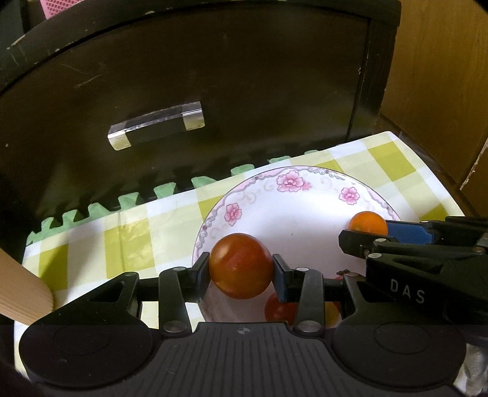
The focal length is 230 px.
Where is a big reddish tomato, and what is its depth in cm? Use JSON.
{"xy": [241, 266], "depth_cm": 12.6}
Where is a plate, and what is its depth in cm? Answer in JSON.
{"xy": [292, 180], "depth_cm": 21.4}
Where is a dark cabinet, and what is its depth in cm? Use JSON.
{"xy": [213, 92], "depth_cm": 18.9}
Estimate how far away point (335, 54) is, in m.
0.181
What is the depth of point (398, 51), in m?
0.501
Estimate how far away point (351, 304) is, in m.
0.073
